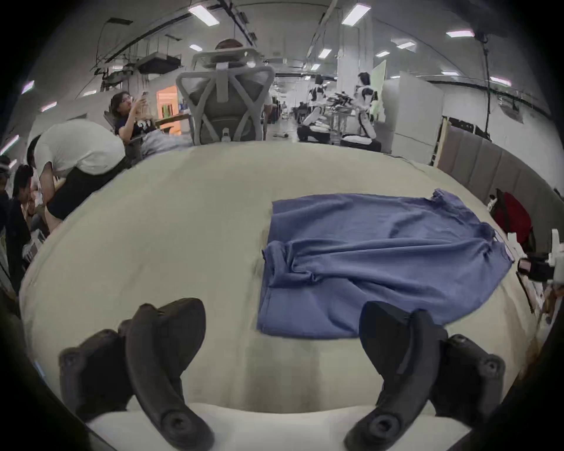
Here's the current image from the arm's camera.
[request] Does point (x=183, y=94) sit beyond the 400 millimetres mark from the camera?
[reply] Yep
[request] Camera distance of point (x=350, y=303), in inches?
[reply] About 6.0 inches
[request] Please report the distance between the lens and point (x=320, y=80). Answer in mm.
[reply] About 2494 millimetres
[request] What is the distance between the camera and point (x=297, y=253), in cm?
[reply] About 20.4 centimetres
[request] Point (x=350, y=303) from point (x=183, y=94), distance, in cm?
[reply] About 108.4 centimetres
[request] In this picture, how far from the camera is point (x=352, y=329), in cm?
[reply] About 13.1 centimetres
